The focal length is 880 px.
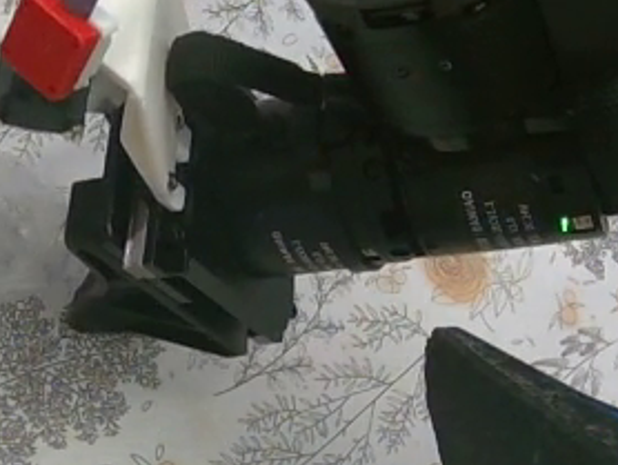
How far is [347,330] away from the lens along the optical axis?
42.4cm

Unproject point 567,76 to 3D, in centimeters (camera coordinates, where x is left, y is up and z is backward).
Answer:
(-5.6, 3.4, -20.0)

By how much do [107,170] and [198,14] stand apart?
21.8 centimetres

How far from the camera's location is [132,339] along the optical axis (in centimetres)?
36.6

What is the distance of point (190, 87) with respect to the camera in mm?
241

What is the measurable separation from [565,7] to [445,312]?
0.289 meters

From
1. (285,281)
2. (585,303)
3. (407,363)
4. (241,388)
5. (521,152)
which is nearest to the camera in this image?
(521,152)

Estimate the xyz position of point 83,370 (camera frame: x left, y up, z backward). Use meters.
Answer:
(0.093, -0.057, -0.350)

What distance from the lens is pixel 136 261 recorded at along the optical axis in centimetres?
24.1

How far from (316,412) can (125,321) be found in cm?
11.1

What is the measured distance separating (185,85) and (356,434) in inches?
8.68

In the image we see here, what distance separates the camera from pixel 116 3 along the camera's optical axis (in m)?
0.207

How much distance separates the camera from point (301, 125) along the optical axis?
0.254 m

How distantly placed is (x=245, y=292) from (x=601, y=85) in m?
0.124

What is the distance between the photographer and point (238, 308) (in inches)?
10.95

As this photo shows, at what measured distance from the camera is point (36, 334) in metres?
0.345

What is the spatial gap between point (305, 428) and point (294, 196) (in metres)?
0.173

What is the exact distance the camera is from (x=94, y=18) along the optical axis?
0.196 meters

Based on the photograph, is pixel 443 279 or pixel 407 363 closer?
pixel 407 363

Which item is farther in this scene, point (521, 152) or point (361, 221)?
point (361, 221)

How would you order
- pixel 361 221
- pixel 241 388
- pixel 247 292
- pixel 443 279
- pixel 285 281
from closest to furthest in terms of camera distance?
1. pixel 361 221
2. pixel 247 292
3. pixel 285 281
4. pixel 241 388
5. pixel 443 279

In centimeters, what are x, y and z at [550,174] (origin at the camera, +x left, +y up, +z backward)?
(-5.9, 1.4, -22.6)

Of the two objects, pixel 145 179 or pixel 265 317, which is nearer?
pixel 145 179
